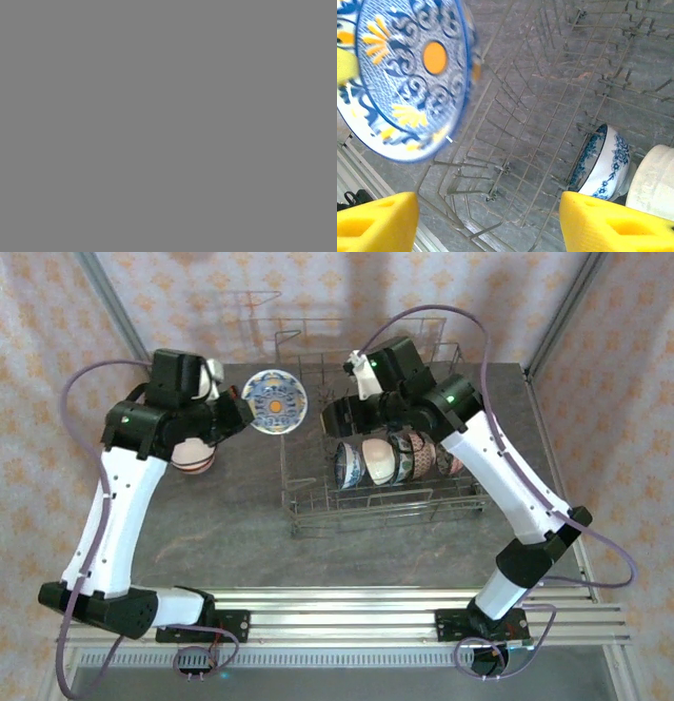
lateral correction for the white bowl near (653, 180):
Right.
the dish rack near (532, 124) left/right from fingers:
Right: 8.7 cm.
required lateral move for the blue-white bowl near (603, 160):
Right.
